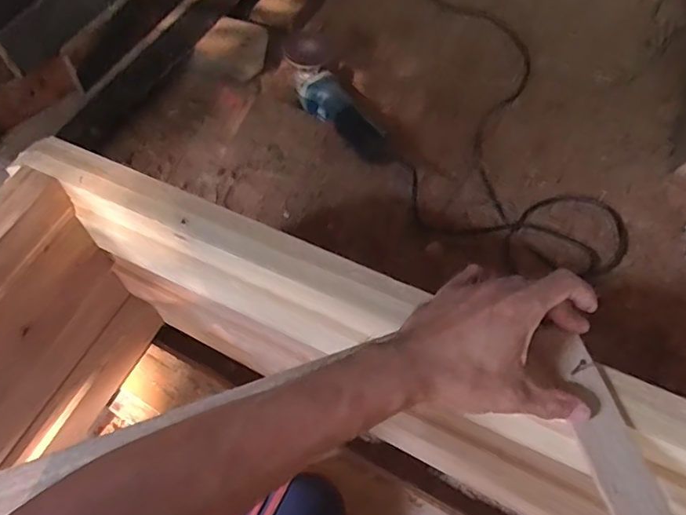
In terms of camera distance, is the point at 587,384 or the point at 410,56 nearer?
the point at 587,384

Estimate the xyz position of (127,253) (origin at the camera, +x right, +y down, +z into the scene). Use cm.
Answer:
(-22.6, -0.4, 53.8)

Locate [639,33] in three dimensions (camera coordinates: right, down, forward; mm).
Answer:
(612, -462, 1136)

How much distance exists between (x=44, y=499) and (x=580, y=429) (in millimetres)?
333

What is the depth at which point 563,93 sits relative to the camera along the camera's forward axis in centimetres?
105.7

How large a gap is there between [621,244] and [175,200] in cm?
73.9

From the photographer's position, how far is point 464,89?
3.526ft

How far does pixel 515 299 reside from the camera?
0.345 metres

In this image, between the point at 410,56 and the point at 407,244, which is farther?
the point at 410,56

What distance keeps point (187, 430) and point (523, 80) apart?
101.4cm

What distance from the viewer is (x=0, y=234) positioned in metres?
0.447

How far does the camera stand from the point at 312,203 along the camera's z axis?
0.917 meters

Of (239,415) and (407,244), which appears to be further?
(407,244)

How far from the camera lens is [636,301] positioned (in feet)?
2.716

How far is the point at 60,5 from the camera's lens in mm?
775

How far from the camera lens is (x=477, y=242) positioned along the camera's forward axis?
34.37 inches

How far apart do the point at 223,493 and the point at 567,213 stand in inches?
31.70

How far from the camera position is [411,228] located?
0.880 m

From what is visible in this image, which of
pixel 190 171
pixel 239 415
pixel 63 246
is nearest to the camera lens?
pixel 239 415

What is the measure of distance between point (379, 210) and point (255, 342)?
1.340ft

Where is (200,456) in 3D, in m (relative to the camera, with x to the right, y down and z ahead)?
(-0.079, 0.110, 0.280)

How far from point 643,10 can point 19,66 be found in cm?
122.4

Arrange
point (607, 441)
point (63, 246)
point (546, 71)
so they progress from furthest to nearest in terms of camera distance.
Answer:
1. point (546, 71)
2. point (63, 246)
3. point (607, 441)
